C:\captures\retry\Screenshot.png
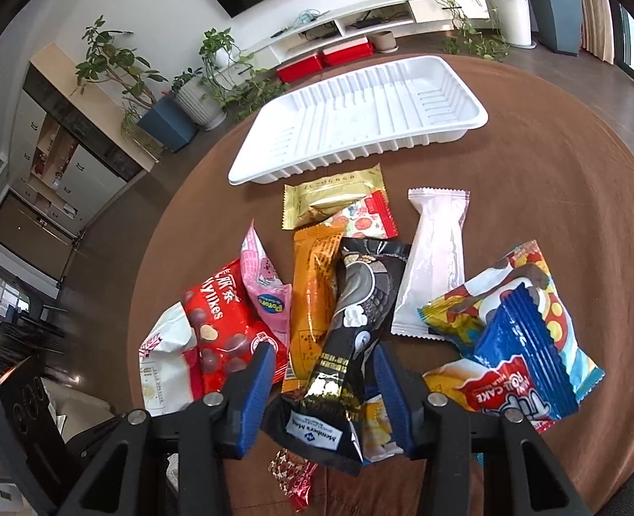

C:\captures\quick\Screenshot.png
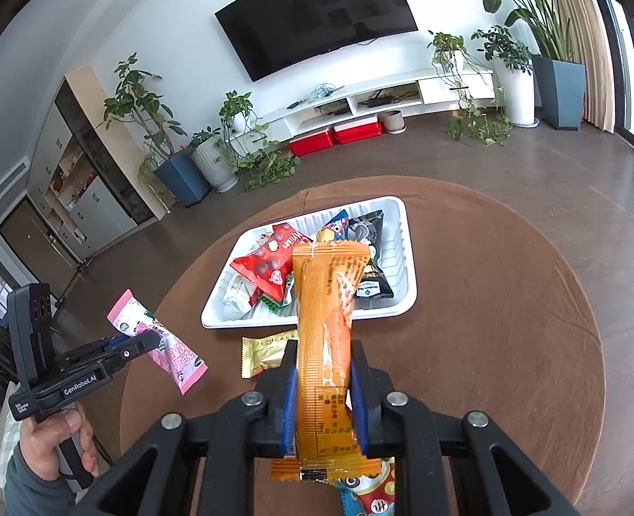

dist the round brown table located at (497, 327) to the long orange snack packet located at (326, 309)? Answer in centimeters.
Around 19.8 centimetres

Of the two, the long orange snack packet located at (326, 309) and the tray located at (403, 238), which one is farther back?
The tray

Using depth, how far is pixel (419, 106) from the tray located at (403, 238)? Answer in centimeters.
Around 197.5 centimetres

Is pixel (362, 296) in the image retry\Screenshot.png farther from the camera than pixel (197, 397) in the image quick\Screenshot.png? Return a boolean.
False

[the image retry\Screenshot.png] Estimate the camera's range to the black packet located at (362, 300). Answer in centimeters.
Around 15.2 centimetres

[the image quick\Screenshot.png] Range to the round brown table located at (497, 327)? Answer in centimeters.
Around 20.8 centimetres

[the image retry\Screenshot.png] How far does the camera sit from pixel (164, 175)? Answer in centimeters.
Around 211.9 centimetres

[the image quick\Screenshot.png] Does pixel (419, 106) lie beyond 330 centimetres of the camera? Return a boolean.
False

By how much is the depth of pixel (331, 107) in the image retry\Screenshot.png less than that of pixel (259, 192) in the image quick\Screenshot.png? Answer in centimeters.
167.1 centimetres

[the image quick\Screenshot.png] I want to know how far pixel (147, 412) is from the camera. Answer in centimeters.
Around 28.9 centimetres

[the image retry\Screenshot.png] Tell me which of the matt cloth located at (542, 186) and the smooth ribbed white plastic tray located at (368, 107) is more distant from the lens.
The smooth ribbed white plastic tray

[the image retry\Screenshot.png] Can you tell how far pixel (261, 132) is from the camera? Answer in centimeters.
Around 32.8 centimetres

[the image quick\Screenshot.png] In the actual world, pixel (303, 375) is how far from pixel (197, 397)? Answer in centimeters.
Around 26.9 centimetres

